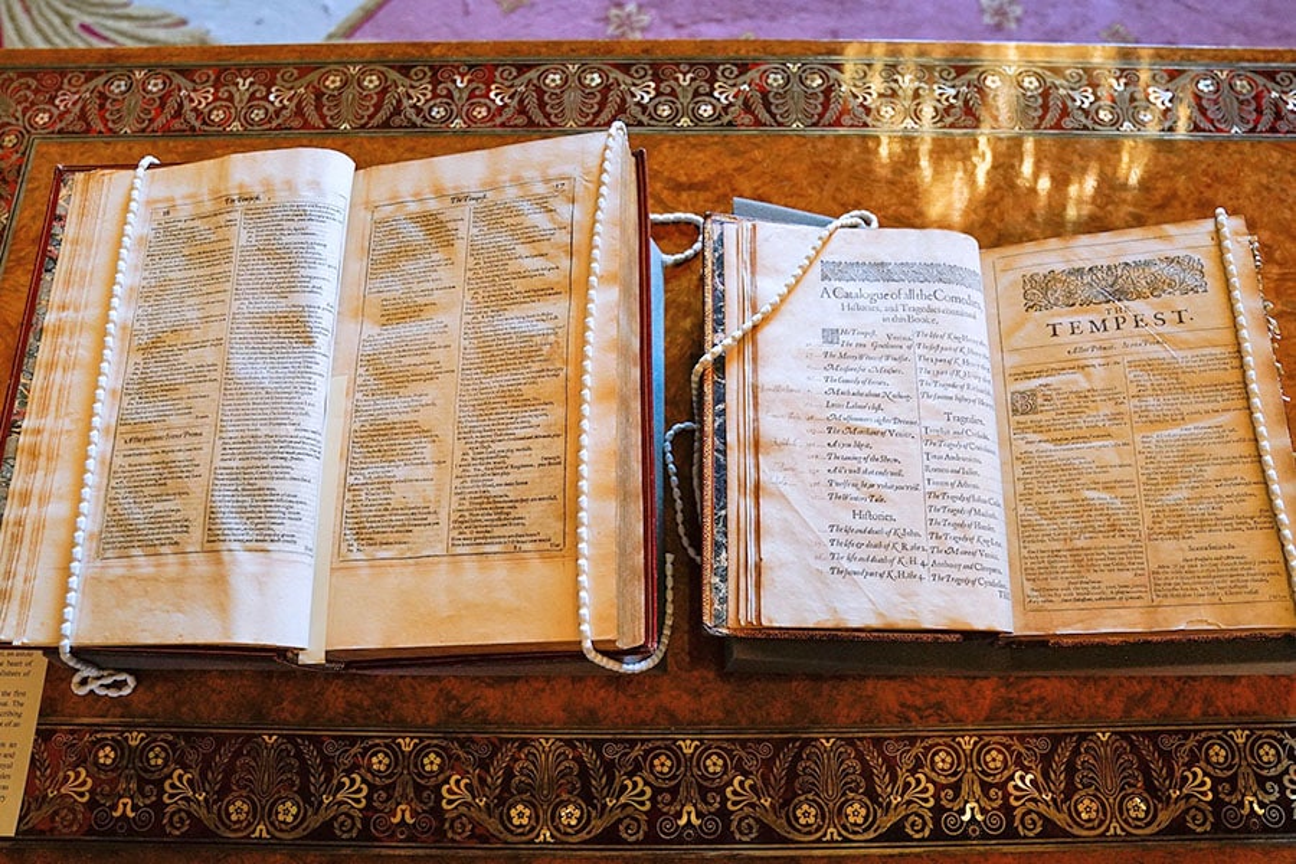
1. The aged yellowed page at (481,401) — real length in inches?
About 12.9 inches.
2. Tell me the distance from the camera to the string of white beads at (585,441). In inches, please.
About 39.2 inches.
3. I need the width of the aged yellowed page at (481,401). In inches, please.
About 7.5 inches.
